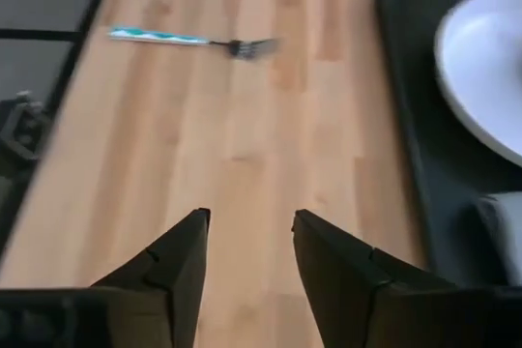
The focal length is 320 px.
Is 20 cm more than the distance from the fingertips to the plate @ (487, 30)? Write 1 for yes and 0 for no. 0
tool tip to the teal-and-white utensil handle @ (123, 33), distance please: About 37.5 cm
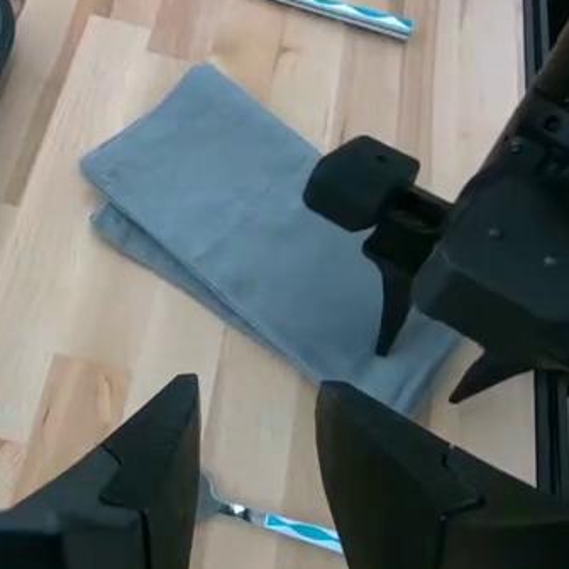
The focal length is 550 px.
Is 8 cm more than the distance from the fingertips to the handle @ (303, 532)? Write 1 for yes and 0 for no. 0
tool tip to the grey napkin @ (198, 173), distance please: About 24.9 cm
